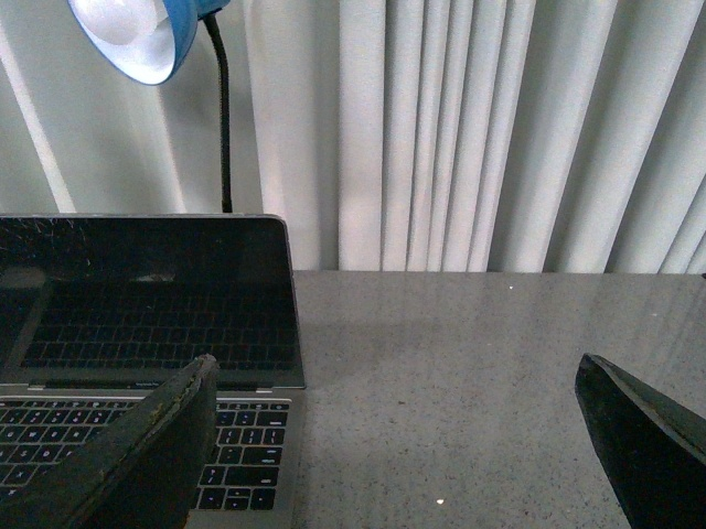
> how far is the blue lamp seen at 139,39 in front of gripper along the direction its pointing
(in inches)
About 12.4 in along the axis.
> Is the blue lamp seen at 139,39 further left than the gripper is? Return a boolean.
True
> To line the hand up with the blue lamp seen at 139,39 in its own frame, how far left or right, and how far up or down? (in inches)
Move the gripper 7.0 in left and 2.2 in up.
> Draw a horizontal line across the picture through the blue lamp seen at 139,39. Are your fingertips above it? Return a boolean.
False.
